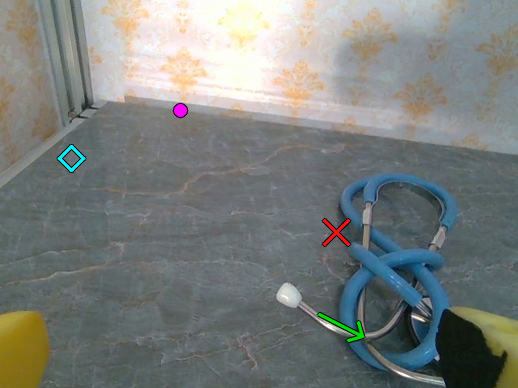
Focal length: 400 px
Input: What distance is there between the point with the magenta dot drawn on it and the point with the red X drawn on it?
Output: 27.2 cm
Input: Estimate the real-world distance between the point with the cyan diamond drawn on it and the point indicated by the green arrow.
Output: 29.3 cm
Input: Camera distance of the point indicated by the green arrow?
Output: 21.2 cm
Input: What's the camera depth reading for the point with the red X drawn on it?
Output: 30.9 cm
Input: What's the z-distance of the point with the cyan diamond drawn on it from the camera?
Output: 36.1 cm
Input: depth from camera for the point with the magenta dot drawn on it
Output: 48.8 cm
